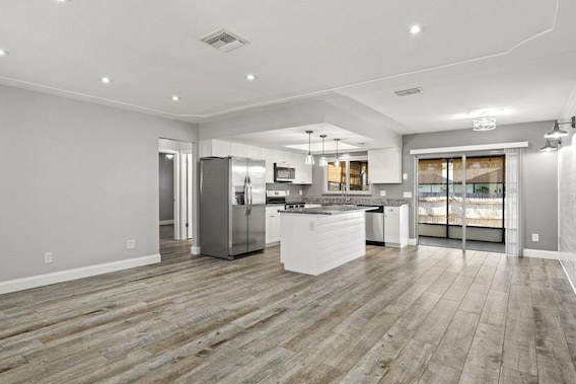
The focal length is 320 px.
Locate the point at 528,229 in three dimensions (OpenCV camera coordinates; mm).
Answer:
(4519, 706, 5985)

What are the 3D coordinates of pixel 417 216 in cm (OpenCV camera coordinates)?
(295, 56, 731)

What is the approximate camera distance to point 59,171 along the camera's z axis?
4510mm

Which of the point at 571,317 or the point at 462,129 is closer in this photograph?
the point at 571,317

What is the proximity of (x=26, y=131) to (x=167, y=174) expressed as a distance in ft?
21.7

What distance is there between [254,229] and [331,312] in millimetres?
3164

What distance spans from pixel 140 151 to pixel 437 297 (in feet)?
16.1

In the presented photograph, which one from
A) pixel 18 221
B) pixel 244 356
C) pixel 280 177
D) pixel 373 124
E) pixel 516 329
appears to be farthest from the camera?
pixel 280 177

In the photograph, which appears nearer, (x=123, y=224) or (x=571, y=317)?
(x=571, y=317)

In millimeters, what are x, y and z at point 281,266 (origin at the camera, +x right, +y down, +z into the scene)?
(-102, 1203, 5157)

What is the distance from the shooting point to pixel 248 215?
607 cm

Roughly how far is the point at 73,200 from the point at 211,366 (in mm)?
3611

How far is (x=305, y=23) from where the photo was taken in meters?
2.57

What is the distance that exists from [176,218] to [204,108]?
3950 millimetres

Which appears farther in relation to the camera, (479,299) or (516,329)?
(479,299)

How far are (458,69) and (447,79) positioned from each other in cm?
37

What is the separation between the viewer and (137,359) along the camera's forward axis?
2.40m

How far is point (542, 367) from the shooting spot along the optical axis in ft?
7.32

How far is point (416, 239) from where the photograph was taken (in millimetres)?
7272

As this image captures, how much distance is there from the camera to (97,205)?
4888mm

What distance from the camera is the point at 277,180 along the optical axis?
24.7 ft

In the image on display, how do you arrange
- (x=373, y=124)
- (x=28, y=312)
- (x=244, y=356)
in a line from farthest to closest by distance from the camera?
(x=373, y=124) → (x=28, y=312) → (x=244, y=356)

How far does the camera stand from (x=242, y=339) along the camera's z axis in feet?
8.76
